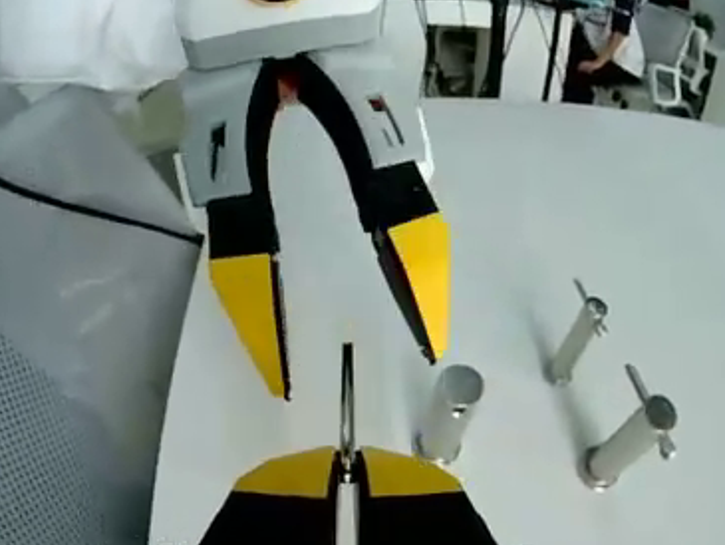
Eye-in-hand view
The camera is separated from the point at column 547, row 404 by 22cm.
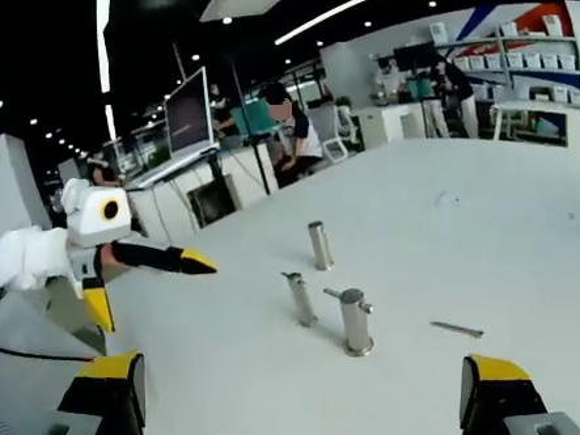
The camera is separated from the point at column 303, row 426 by 17cm.
